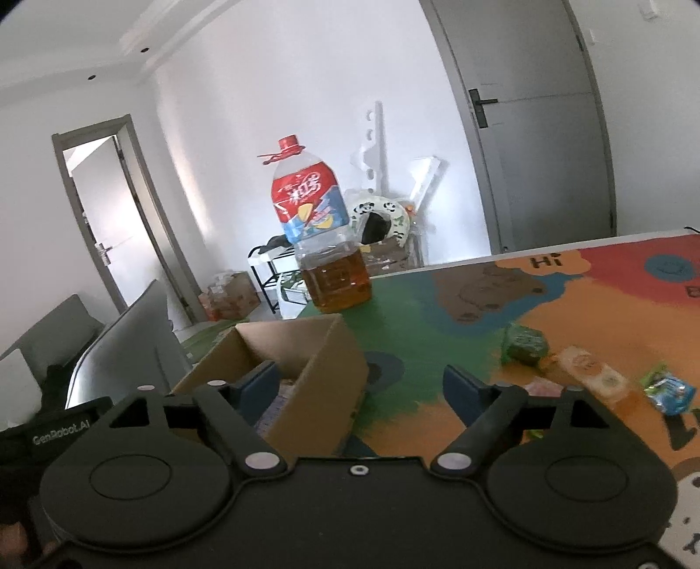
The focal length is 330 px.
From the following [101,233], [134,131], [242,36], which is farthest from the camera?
[101,233]

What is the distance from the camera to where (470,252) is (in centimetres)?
197.6

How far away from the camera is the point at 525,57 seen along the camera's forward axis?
50.47 inches

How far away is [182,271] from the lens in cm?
252.9

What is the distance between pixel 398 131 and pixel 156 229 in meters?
2.122

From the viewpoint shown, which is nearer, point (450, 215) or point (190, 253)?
point (450, 215)

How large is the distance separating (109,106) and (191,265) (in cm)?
164.8

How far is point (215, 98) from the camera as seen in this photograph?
1.923 metres

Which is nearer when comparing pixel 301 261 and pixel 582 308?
pixel 582 308

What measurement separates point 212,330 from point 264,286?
60.5 cm

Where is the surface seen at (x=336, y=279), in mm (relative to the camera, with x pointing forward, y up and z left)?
(528, 15, 38)

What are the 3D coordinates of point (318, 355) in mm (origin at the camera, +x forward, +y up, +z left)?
(266, -55, 34)

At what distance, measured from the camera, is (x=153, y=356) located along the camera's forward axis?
50.8 cm

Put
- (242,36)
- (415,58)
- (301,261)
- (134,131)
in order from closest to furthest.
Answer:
(301,261), (415,58), (242,36), (134,131)

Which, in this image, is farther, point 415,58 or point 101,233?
point 101,233

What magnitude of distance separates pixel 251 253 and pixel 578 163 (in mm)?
2244

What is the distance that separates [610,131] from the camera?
125.4 cm

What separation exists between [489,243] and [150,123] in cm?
287.0

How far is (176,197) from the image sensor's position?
242.1 cm

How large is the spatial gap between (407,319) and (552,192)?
5.506 feet

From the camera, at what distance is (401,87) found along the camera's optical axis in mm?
1596

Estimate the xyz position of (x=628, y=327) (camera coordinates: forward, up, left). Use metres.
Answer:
(0.282, -0.044, -0.309)

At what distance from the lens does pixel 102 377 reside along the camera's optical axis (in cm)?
36.0
